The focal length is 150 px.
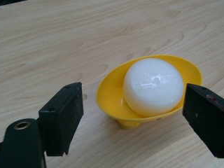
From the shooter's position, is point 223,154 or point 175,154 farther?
point 175,154

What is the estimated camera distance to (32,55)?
0.844 feet

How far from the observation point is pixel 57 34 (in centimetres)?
28.5

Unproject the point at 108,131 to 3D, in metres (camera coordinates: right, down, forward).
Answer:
(-0.005, 0.061, 0.194)

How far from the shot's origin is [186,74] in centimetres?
18.7

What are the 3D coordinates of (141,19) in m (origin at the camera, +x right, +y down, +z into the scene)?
(0.060, -0.132, 0.311)

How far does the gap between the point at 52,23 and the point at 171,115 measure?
0.272 meters

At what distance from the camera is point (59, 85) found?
0.229 meters

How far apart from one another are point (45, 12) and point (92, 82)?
0.200m

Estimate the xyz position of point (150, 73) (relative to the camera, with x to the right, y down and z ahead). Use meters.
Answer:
(0.042, -0.011, 0.163)

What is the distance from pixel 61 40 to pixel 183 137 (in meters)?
0.251

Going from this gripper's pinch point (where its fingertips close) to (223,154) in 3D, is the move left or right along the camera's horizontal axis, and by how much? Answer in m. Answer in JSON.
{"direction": "right", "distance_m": 0.037}

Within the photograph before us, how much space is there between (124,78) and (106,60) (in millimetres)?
79

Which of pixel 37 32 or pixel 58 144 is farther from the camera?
pixel 37 32

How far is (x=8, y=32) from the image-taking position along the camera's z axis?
28.5 cm

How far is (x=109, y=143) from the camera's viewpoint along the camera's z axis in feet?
0.613

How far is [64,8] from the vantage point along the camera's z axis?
0.326 m

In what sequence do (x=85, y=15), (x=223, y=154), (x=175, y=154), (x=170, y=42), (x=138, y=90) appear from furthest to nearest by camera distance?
(x=85, y=15) → (x=170, y=42) → (x=175, y=154) → (x=138, y=90) → (x=223, y=154)

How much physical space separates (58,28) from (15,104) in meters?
0.159

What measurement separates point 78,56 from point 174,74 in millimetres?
161

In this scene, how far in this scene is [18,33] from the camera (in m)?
0.285

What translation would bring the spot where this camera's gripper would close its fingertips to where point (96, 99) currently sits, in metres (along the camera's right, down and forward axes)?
(-0.030, 0.009, 0.043)

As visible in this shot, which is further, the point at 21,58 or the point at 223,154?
the point at 21,58

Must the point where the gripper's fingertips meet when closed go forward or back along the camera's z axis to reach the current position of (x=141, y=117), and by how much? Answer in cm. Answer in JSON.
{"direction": "forward", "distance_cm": 5.4}

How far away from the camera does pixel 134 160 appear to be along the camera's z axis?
0.177 m

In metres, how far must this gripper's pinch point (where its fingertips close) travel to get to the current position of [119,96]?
0.074

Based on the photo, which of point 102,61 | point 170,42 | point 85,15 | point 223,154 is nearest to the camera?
point 223,154
